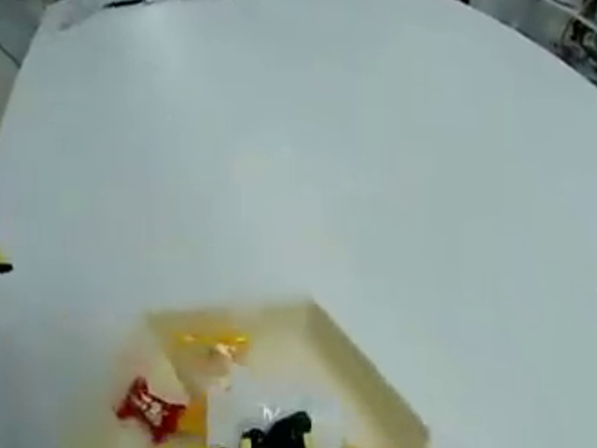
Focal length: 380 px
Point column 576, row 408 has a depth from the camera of 22.4 cm.
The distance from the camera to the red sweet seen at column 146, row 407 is 20.6 cm.
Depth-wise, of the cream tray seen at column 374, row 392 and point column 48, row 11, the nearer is the cream tray seen at column 374, row 392.
